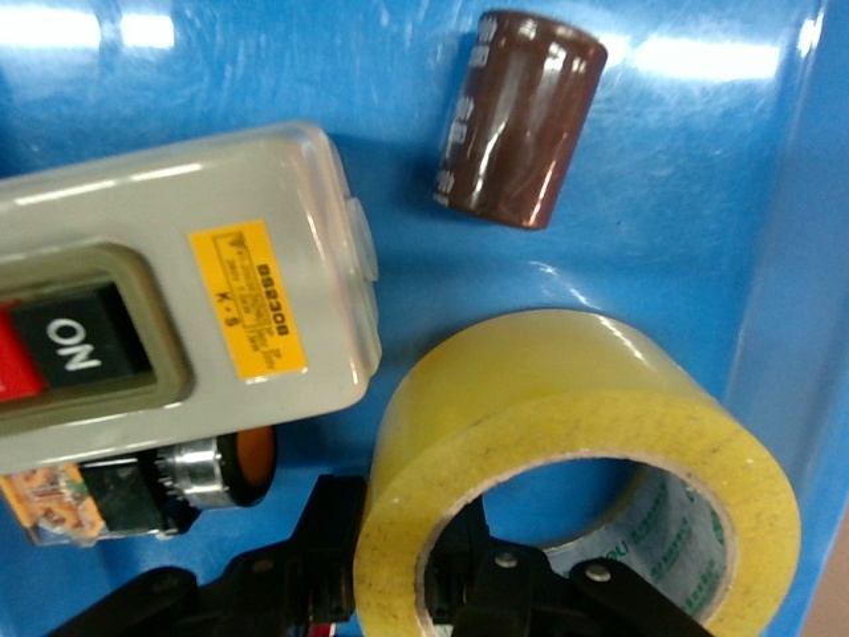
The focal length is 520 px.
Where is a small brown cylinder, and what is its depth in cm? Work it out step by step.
Pixel: (516, 120)
Edges: (457, 102), (579, 136)
Span in pixels = √((579 − 457)² + (136 − 102)²) = 127 px
True span ≈ 2.9 cm
Distance = focal length × true span / span in pixels = 520 × 2.9 / 127 = 11.9 cm
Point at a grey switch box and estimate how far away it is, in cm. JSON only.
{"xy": [173, 285], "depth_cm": 9.5}
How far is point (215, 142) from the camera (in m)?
0.096
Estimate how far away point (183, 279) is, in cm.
9.5
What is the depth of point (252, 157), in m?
0.089
